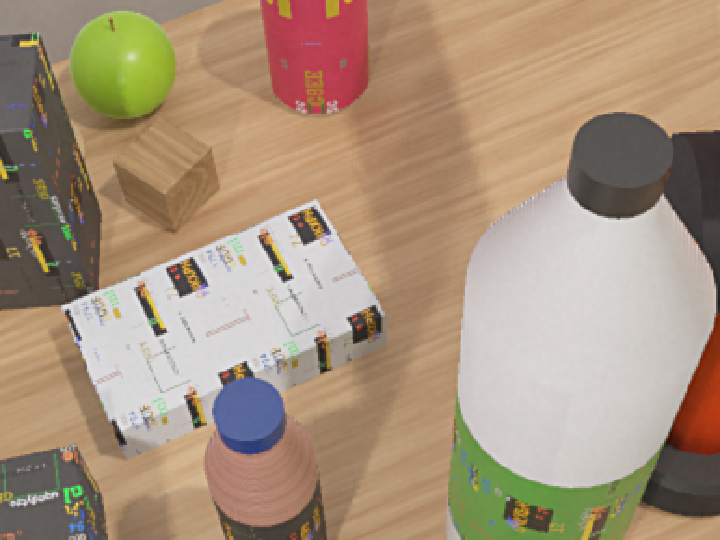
Q1. Work out how far the bottle at <572, 367> is from the point at <252, 121>.
A1. about 42.9 centimeters

Q2. What's the z-distance of the can at <315, 8> from the camera?
A2. about 72.1 centimeters

Q3. Which one is more distant from the lens: the bottle at <572, 367> or the point at <162, 155>?
A3. the point at <162, 155>

Q4. Estimate the camera's range to the point at <265, 246>.
A4. about 70.5 centimeters

Q5. whether the point at <659, 244> is farther from the viewer than the point at <79, 483>
Write 1 for yes and 0 for no.
A5. 0

Q6. Where along the depth axis is the point at <311, 516>, counting from the camera?
A6. about 56.4 centimeters

Q7. What's the depth of the point at <268, 358> in this frame?
A7. about 66.3 centimeters

Q8. Say whether the point at <252, 121> is located less than 40 centimeters from the camera that shot this. Write 1 for yes and 0 for no.
A8. 0

